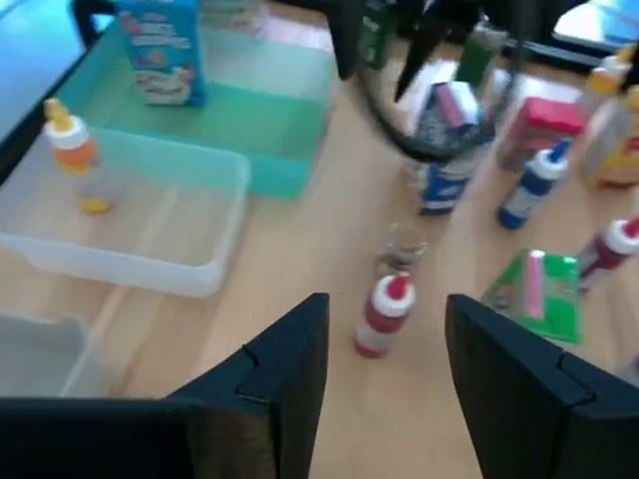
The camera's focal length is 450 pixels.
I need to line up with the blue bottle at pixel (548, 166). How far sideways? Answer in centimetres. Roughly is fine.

right: 18 cm

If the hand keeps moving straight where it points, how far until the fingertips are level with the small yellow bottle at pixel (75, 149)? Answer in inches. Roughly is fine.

approx. 11 in

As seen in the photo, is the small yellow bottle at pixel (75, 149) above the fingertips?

yes

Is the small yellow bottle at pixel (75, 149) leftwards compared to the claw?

yes

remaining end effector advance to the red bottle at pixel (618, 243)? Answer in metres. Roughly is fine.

approx. 0.27 m

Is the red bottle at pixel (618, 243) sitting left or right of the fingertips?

right

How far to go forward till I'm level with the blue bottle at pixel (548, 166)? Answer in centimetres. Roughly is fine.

approx. 33 cm

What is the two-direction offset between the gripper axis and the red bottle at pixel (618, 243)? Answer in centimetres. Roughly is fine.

right: 23 cm, down: 8 cm

